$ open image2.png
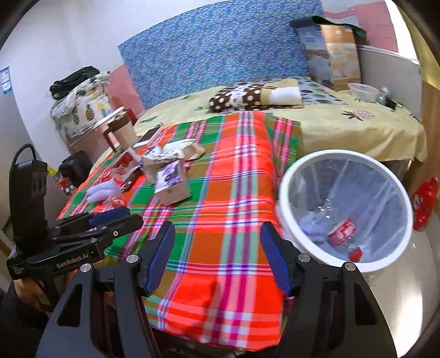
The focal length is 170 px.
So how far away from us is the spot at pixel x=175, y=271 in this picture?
179mm.
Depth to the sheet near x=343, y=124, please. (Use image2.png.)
About 473mm from the camera.
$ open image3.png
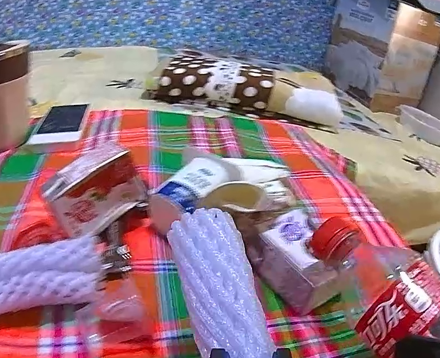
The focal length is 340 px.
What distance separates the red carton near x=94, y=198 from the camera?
About 245mm.
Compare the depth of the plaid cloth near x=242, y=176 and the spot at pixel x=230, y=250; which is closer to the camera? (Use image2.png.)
The spot at pixel x=230, y=250 is nearer the lens.
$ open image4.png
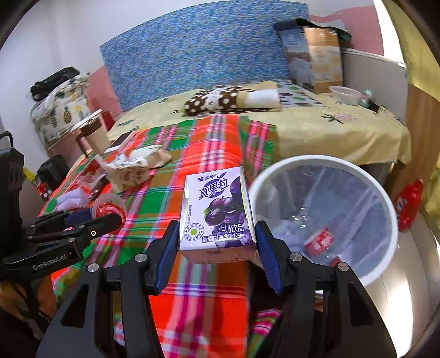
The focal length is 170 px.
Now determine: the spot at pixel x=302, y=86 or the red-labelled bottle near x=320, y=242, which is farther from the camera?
The spot at pixel x=302, y=86 is farther.
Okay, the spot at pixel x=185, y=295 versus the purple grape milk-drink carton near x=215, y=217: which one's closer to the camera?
Going with the purple grape milk-drink carton near x=215, y=217.
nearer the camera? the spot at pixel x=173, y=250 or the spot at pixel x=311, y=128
Closer: the spot at pixel x=173, y=250
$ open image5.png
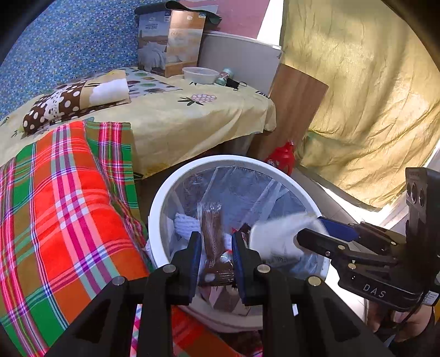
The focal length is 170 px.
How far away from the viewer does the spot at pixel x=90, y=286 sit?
The camera is 100mm from the spot at pixel x=90, y=286.
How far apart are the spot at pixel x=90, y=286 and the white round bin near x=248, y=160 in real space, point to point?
Somewhere around 269mm.
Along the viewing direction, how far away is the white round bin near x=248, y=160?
Close to 268mm.
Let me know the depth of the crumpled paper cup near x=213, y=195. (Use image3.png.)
It's 242mm away.
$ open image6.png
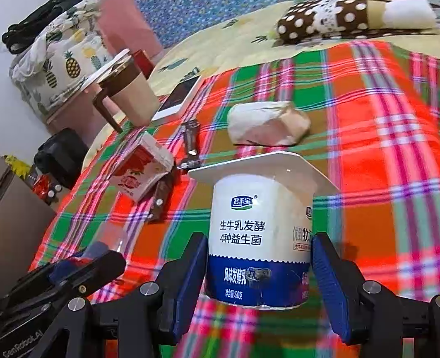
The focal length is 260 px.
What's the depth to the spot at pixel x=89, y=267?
147mm or so.
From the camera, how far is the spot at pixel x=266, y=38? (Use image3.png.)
1455mm or so.
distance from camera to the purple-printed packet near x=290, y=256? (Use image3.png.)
Close to 226mm.
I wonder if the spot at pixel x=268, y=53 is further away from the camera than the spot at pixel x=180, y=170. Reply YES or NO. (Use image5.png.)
YES
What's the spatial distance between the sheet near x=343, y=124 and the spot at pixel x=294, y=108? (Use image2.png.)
They're about 251mm apart.
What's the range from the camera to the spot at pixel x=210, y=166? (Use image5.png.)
It's roughly 253mm from the lens.
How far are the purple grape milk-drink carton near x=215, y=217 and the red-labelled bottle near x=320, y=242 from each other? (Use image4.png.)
Close to 246mm.
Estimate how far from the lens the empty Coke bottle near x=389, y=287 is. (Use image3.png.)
Depth: 150mm.
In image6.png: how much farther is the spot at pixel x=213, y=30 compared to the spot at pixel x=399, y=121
Estimated 1002mm.
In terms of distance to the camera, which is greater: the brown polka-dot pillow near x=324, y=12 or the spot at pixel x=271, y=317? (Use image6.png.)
The brown polka-dot pillow near x=324, y=12, I'd say.
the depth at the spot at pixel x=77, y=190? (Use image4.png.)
The camera is 268mm from the spot at pixel x=77, y=190.
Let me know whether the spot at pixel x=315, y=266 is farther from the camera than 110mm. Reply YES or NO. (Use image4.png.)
NO
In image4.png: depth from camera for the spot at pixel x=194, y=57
Approximately 1120mm.
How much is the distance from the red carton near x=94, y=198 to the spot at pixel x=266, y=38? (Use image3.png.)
Roughly 1410mm in a straight line.
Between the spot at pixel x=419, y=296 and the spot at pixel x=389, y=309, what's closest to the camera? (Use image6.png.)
Should be the spot at pixel x=389, y=309.
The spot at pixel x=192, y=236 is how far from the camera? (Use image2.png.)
About 213mm.
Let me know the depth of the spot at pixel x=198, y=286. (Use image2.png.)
Depth: 159mm.
